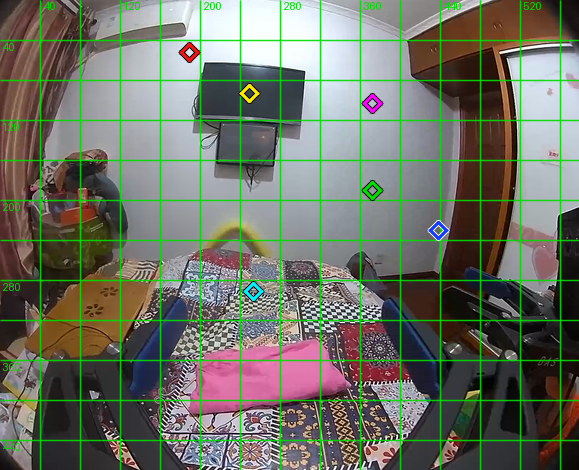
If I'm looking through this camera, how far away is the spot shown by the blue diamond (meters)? Roughly 2.15 metres.
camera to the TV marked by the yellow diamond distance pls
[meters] Roughly 1.36 metres.
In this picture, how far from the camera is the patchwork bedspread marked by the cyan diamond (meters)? Roughly 0.78 metres.
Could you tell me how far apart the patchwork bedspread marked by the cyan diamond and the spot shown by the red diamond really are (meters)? Roughly 1.71 metres.
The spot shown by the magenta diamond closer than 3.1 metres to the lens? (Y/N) Y.
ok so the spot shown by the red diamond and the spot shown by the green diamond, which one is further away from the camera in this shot The spot shown by the green diamond.
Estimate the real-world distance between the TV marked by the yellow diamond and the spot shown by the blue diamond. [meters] Roughly 2.22 metres.
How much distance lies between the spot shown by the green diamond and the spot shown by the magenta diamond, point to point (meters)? Roughly 0.74 metres.
